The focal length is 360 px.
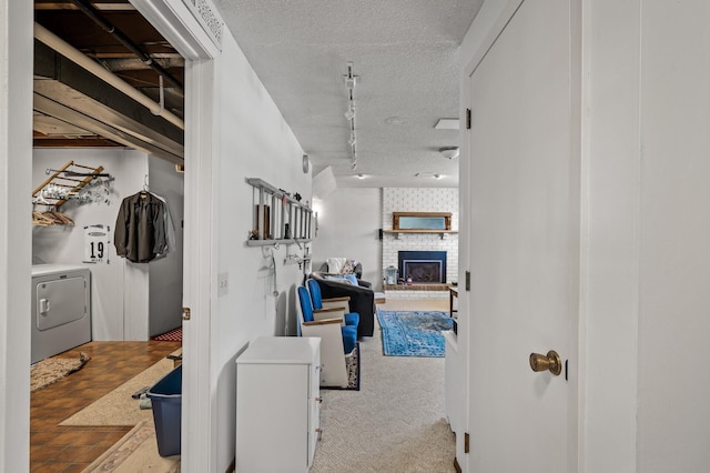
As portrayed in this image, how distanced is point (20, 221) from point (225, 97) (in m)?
1.36

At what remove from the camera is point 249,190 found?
2.40 meters

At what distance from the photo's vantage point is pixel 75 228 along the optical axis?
4.20 metres

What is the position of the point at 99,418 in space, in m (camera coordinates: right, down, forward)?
(-1.75, 1.24, 2.50)

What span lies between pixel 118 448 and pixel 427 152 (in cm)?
431

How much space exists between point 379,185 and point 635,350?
7545 mm

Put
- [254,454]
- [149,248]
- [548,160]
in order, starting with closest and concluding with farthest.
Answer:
[548,160] < [254,454] < [149,248]

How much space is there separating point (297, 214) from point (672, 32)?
383cm

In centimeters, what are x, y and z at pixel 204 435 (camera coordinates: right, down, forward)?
(-71, 93, 171)

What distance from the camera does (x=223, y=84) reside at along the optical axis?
1885 millimetres

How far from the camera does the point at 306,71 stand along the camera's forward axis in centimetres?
250

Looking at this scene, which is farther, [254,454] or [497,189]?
[254,454]

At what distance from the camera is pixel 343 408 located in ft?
9.07

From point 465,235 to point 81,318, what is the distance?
427 centimetres

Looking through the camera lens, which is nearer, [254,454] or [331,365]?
[254,454]

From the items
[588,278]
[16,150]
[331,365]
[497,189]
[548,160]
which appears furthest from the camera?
[331,365]

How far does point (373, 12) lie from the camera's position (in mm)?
1820

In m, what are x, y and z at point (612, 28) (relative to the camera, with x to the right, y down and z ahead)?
(0.58, -0.47, 0.83)

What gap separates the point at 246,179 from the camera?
2318 mm

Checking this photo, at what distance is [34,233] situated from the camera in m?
4.22

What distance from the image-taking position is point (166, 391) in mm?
2168

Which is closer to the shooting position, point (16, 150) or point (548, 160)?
point (16, 150)

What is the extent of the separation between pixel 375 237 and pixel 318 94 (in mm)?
5680
